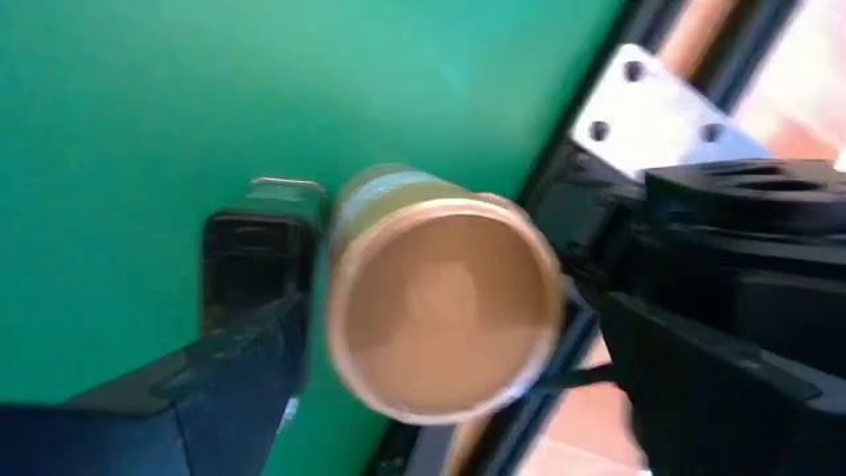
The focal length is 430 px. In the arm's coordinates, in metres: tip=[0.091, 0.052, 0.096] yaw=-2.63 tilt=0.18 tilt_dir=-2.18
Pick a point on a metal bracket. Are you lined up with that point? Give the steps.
Metal bracket: pixel (662, 113)
Where the gripper would land: (457, 298)
Gap right in the image ≈ 0.126 m
Gap up in the image ≈ 0.049 m
Image right, in the arm's axes = (cos(yaw), sin(yaw)) = (cos(-2.63), sin(-2.63)) = (-0.872, -0.490)
Image up, in the arm's axes = (-sin(yaw), cos(yaw)) = (0.490, -0.872)
Move = gap right · image right + gap up · image up = 0.126 · (-0.872, -0.490) + 0.049 · (0.490, -0.872) = (-0.086, -0.104) m
Target = tip + move = (0.091, 0.052) + (-0.086, -0.104) = (0.005, -0.052) m
Distance to move = √((-0.086)² + (-0.104)²) = 0.135 m
Lined up (within 0.02 m)? 0.135 ≥ 0.02, so no
